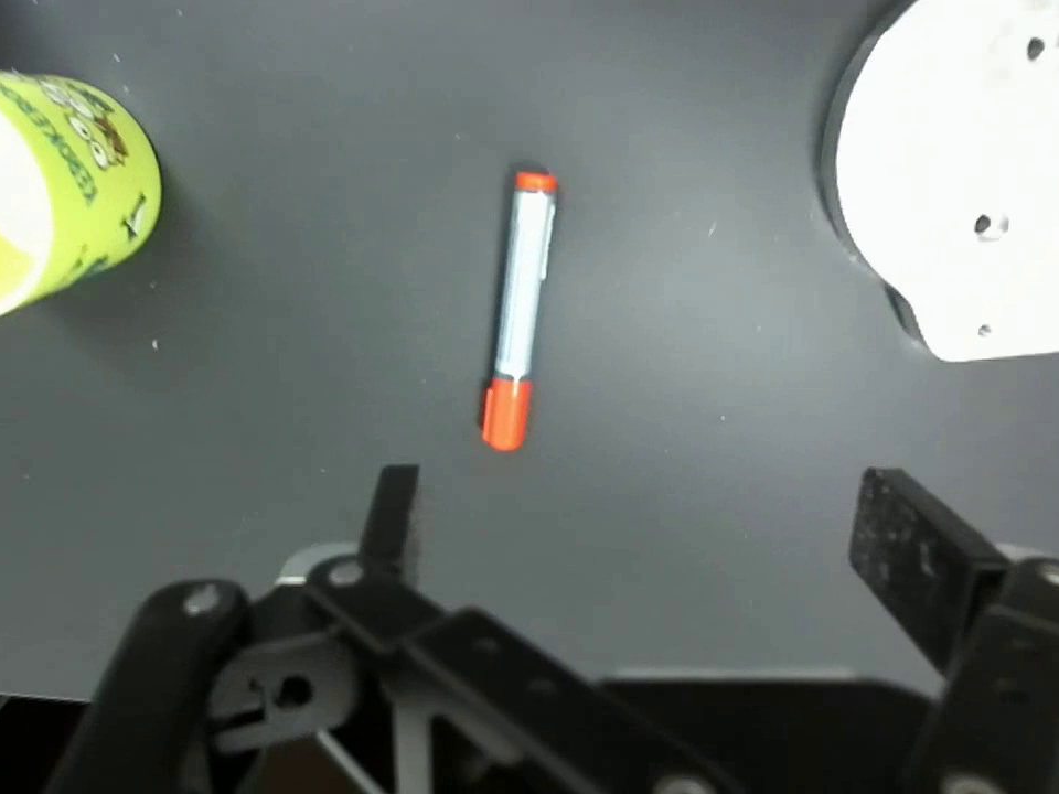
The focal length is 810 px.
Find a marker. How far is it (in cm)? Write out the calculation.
Location: (523, 288)
Edge pixels: (499, 450), (537, 171)
Size in pixels = √((537 - 499)² + (450 - 171)²) = 282 px
True size ≈ 13.1 cm
Distance = focal length · true size / size in pixels = 810 · 13.1 / 282 = 37.6 cm
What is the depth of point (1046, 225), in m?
0.34
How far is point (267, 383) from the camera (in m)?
0.40
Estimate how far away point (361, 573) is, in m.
0.12
